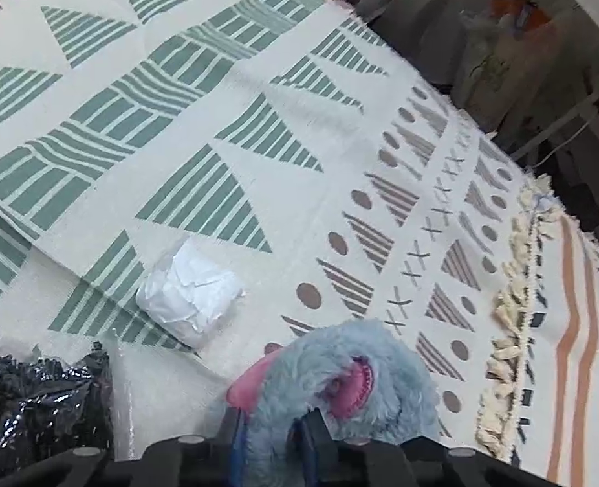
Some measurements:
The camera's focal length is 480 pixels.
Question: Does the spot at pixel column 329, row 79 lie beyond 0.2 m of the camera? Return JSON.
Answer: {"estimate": true}

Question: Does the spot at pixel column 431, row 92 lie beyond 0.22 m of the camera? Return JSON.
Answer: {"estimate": true}

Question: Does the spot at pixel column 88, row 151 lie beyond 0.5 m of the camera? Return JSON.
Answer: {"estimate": false}

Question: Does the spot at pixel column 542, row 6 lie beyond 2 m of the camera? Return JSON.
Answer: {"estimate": false}

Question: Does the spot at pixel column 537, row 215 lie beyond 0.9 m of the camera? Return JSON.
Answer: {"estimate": false}

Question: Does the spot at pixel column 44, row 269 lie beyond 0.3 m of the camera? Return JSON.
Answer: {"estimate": false}

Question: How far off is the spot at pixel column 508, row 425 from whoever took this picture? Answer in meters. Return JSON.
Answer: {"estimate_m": 0.308}

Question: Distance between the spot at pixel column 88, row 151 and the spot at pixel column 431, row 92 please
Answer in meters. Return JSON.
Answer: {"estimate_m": 0.351}

